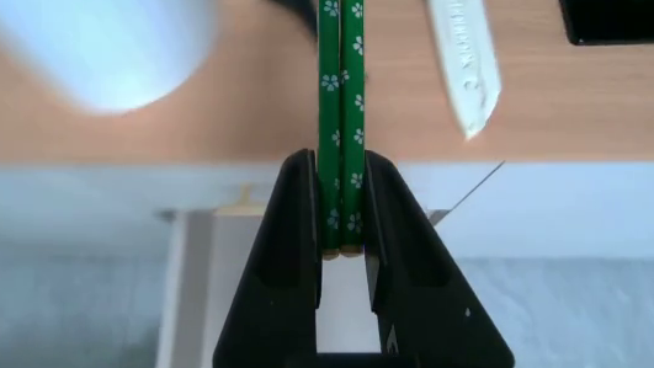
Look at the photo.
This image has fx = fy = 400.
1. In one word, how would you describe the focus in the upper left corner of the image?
Blurry
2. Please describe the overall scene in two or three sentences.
A black gripper holds two slender green sticks decorated with small white flowers above the edge of a wooden surface. On the surface are a white item with printed lettering, part of a black object and a blurred, pale rounded shape. Below the edge, a pale, box-like structure and a greyish floor are visible.
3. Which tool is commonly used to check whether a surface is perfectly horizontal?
A spirit level
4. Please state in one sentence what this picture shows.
The picture shows a pair of dark gripper jaws grasping two green, flower-patterned sticks at the edge of a wooden surface.
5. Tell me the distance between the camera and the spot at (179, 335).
I'd say 536 mm.
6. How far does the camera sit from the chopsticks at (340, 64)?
Close to 136 mm.
